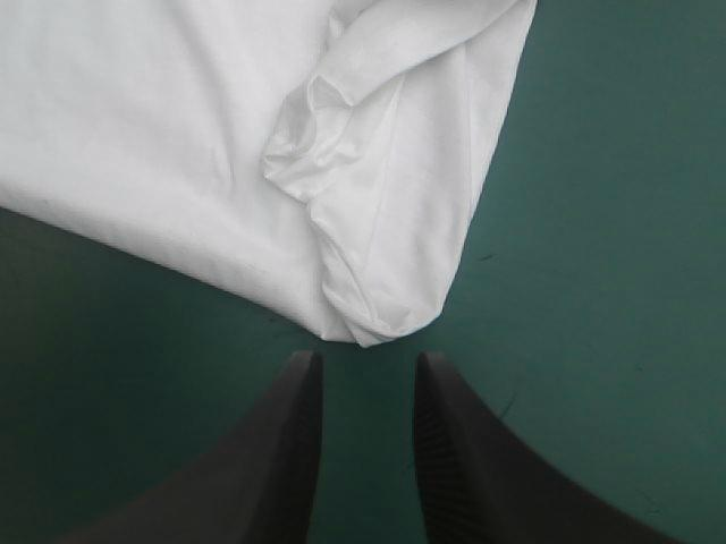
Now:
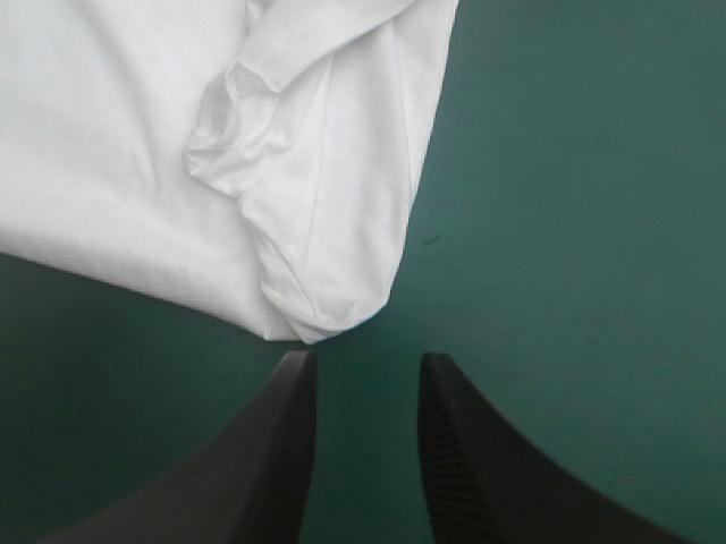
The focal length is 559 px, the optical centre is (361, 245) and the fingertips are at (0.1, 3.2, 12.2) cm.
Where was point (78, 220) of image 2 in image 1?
[159, 212]
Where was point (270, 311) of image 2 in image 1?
[329, 312]
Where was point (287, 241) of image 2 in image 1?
[350, 247]
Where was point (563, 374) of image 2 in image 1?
[605, 399]
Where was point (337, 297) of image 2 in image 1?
[393, 304]
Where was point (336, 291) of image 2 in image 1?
[393, 299]
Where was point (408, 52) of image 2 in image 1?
[478, 74]
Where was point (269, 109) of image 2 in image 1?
[342, 121]
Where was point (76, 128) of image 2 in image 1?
[162, 126]
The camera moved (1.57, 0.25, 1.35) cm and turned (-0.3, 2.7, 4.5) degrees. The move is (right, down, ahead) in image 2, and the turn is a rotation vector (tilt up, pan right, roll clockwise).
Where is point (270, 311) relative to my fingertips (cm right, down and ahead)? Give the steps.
Match in image 1: (329, 312)
Lens distortion: small
Corrected for the turn = (329, 312) rotated by (0.3, -2.7, -4.5) degrees = (308, 313)
Disparity in x = 308 − 270 = 38 px
Pixels from centre = 308 − 361 = -53 px
Depth = (focal length × move right − pixels from centre × move ahead) / disparity = (559 × 1.57 − (-53) × 1.35) / 38 = (877.63 − (-71.55)) / 38 = 949.18 / 38 = 25.0 cm
Right of the camera = (x − centre x) × depth / focal length = (270 − 361) × 25.0 / 559 = -4.1 cm
Down from the camera = (y − centre y) × depth / focal length = (311 − 245) × 25.0 / 559 = 3.0 cm
From the fingertips = (right, down, depth) − fingertips = (-4.1, 3.0, 25.0) − (0.1, 3.2, 12.2) = (-4.2, -0.2, 12.8) cm
Between the fingers? no
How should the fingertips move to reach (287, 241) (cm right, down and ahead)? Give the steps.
Match in image 1: (350, 247)
Lens distortion: small
Corrected for the turn = (350, 247) rotated by (0.3, -2.7, -4.5) degrees = (324, 246)
Disparity in x = 324 − 287 = 37 px
Pixels from centre = 324 − 361 = -37 px
Depth = (focal length × move right − pixels from centre × move ahead) / disparity = (559 × 1.57 − (-37) × 1.35) / 37 = (877.63 − (-49.95)) / 37 = 927.58 / 37 = 25.1 cm
Right of the camera = (x − centre x) × depth / focal length = (287 − 361) × 25.1 / 559 = -3.3 cm
Down from the camera = (y − centre y) × depth / focal length = (241 − 245) × 25.1 / 559 = -0.2 cm
From the fingertips = (right, down, depth) − fingertips = (-3.3, -0.2, 25.1) − (0.1, 3.2, 12.2) = (-3.4, -3.4, 12.9) cm
Between the fingers? no
